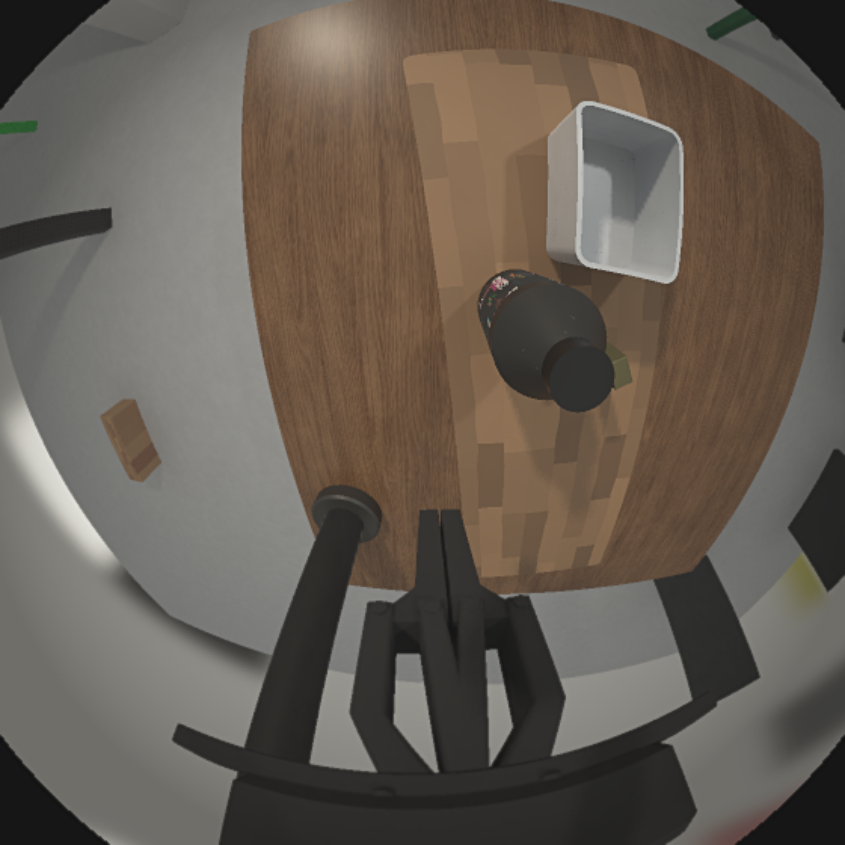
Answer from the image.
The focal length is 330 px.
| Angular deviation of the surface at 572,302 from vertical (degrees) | 33 |
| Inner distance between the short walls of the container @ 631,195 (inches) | 4.5 |
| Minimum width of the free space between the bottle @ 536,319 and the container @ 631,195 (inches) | 0.8 |
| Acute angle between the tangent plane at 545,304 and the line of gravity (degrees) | 33 |
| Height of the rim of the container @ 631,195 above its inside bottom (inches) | 2.6 |
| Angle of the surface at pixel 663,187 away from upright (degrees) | 0 |
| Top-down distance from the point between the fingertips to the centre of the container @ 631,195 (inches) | 8.1 |
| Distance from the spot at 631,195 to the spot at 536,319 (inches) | 7.7 |
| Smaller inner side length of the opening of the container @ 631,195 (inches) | 3.0 |
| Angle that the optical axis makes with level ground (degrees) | 59 |
